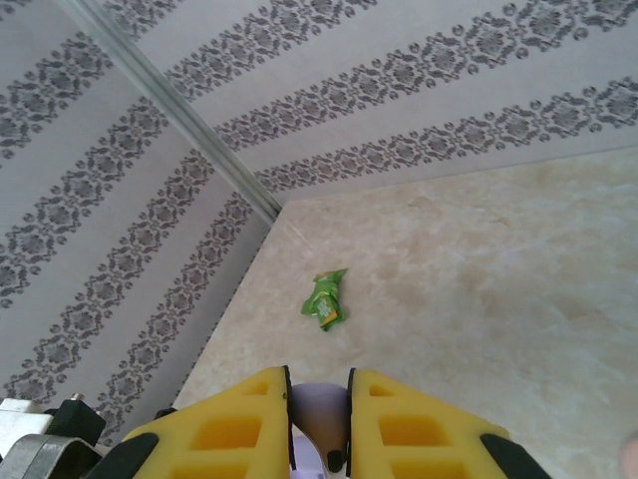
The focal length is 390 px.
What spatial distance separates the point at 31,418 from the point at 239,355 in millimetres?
545

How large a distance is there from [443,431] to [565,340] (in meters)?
0.425

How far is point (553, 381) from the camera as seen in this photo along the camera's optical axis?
0.395m

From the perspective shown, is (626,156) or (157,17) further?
(157,17)

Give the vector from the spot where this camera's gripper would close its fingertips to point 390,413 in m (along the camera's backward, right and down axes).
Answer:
(0.024, 0.012, -0.005)

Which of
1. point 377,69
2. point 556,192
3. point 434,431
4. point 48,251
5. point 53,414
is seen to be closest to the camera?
point 434,431

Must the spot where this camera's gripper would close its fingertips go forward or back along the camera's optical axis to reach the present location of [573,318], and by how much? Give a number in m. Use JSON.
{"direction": "forward", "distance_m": 0.328}

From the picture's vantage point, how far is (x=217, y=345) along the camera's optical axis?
745 mm

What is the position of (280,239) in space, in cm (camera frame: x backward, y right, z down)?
(-85.8, -8.4, -1.0)

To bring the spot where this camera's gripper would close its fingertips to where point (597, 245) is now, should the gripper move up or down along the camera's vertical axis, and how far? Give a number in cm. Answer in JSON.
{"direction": "up", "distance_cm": 3.3}

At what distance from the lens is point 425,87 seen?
562 millimetres

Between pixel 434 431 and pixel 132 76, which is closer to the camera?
pixel 434 431

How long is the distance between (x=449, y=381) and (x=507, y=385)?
0.064m

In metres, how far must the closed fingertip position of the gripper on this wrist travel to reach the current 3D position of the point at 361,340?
0.484

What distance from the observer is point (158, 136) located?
0.769 meters

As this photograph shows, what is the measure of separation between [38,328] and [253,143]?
50.1 cm

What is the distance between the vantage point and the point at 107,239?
2.263 ft

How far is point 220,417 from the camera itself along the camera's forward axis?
0.229 feet

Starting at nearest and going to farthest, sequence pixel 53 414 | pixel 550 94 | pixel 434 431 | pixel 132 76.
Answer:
pixel 434 431 < pixel 53 414 < pixel 550 94 < pixel 132 76

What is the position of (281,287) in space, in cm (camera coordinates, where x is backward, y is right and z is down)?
(-74.5, -7.1, 8.4)

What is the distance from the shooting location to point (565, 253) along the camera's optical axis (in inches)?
18.56

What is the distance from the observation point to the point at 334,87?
623mm

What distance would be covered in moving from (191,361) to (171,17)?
63.4 cm

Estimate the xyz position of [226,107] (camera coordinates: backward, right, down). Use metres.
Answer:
(-0.758, -0.179, -0.264)

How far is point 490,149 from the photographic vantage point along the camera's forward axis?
602mm

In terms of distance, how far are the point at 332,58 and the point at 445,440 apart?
23.77 inches

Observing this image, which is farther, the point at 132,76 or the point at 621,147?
the point at 132,76
